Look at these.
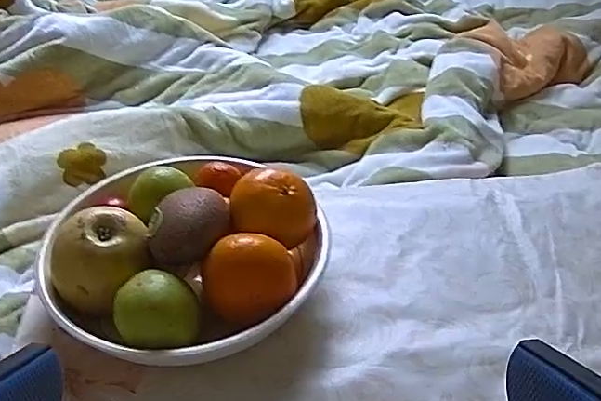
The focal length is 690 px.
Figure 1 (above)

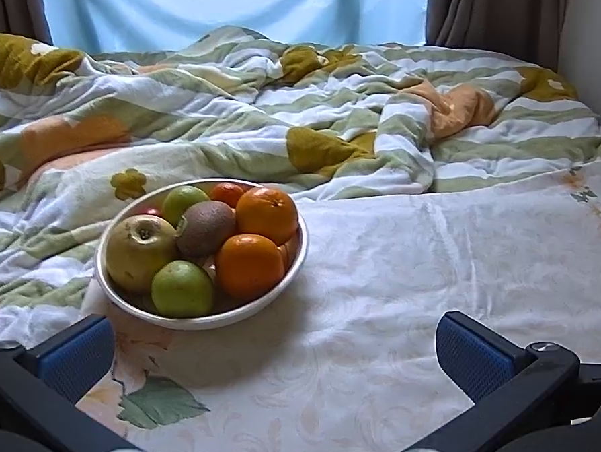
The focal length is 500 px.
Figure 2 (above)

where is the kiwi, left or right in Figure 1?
Left.
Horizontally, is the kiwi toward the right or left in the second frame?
Left.
